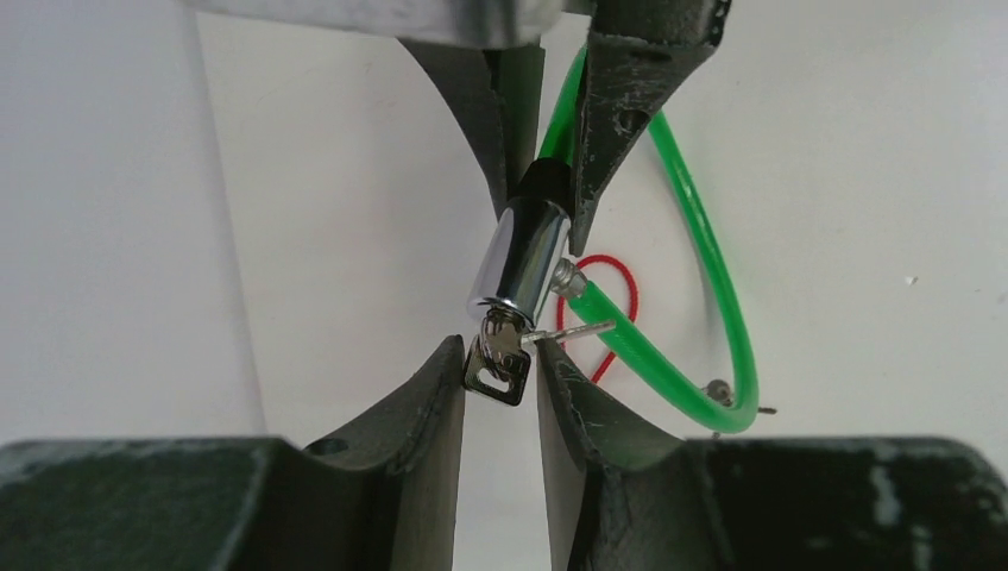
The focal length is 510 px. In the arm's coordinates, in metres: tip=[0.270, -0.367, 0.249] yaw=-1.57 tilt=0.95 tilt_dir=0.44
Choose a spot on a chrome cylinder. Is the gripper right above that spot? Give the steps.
Chrome cylinder: pixel (534, 226)
Spot straight below the gripper: (501, 348)
Error right in the image ≈ 0.005 m
Error up in the image ≈ 0.036 m
Image right, in the arm's axes = (cos(yaw), sin(yaw)) = (cos(-1.57), sin(-1.57)) = (0.001, -1.000)
Image up, in the arm's axes = (-sin(yaw), cos(yaw)) = (1.000, 0.001)
Move = error right * image right + error up * image up = 0.005 * (0.001, -1.000) + 0.036 * (1.000, 0.001) = (0.036, -0.005) m
New position = tip + move = (0.270, -0.367) + (0.036, -0.005) = (0.306, -0.372) m
Length of the move = sqrt(0.036^2 + (-0.005)^2) = 0.036 m
Lined up (within 0.02 m)? 0.036 >= 0.02, so no
